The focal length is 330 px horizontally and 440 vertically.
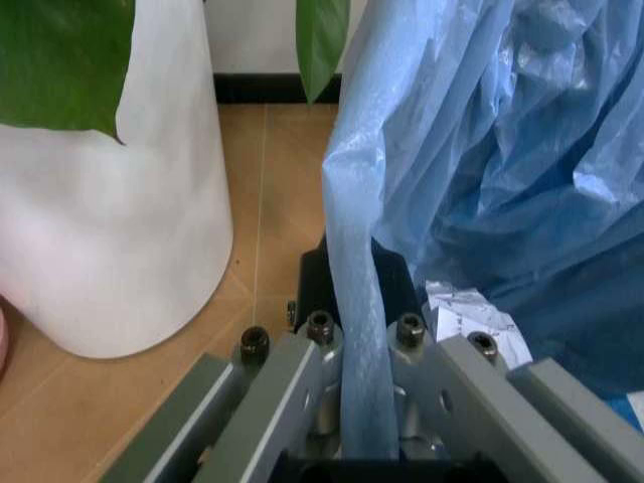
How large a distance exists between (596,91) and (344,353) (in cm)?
16.6

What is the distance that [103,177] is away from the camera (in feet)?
1.06

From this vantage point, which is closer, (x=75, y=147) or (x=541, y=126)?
(x=541, y=126)

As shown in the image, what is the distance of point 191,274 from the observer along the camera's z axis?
49.0cm

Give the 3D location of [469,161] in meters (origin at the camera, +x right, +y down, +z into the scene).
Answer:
(0.092, -0.038, 0.201)

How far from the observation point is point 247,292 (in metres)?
0.57

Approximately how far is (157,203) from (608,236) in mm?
412

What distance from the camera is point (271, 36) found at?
0.76 meters

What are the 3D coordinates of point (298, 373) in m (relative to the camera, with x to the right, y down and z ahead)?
(-0.005, 0.023, 0.077)

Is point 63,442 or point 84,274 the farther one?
point 63,442

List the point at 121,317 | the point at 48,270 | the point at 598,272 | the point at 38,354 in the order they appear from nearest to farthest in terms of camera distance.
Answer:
the point at 598,272 → the point at 48,270 → the point at 121,317 → the point at 38,354

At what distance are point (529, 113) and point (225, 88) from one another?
76.8 centimetres

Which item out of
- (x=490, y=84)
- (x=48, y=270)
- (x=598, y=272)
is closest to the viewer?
(x=490, y=84)

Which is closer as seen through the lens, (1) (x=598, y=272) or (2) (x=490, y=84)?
(2) (x=490, y=84)

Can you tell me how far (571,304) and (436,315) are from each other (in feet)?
0.28

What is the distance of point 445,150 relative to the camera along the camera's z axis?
18.8cm

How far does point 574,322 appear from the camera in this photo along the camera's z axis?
0.21 meters

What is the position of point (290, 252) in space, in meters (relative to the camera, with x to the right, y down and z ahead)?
(-0.058, 0.012, 0.622)

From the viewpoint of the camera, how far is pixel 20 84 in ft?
0.55

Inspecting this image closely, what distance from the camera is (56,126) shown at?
0.640 feet

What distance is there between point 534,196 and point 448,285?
3.15 inches

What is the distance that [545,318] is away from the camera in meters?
0.23

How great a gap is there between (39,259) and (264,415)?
1.342 feet
